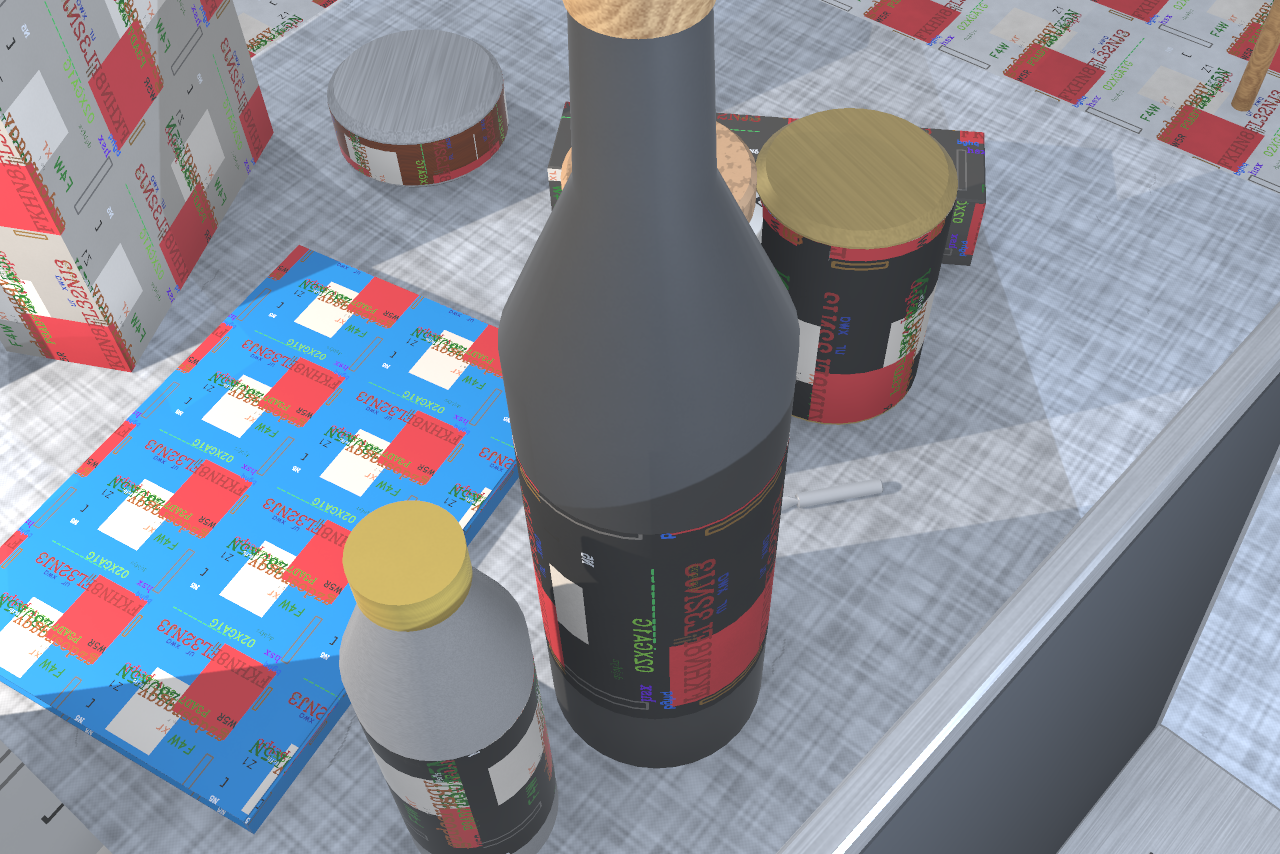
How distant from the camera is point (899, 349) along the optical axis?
1.678 ft

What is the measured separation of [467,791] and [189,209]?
33.6cm

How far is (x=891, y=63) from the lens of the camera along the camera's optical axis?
687 millimetres

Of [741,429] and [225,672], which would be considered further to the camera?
[225,672]

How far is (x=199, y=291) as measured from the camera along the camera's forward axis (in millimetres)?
599

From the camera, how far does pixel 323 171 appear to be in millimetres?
646

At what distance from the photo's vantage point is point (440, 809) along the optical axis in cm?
38.5

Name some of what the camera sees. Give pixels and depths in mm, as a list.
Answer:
- bottle (446, 686): 336 mm
- can (856, 252): 461 mm

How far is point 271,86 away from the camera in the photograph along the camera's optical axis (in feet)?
2.254

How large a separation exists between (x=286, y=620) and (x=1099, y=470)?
1.056 feet

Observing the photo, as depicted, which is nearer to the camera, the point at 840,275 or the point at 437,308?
the point at 840,275

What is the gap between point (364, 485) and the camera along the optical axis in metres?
0.518

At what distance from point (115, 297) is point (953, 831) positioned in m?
0.419

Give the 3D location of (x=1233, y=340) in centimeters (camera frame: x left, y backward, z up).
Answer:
(-25.6, -56.7, 3.7)

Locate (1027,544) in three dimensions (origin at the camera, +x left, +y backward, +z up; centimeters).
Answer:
(-15.0, -50.7, -4.5)

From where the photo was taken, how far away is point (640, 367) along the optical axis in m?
0.297

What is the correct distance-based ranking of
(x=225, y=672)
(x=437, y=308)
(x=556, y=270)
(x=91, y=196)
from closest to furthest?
(x=556, y=270) < (x=225, y=672) < (x=91, y=196) < (x=437, y=308)

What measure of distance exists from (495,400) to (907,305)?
0.171 m
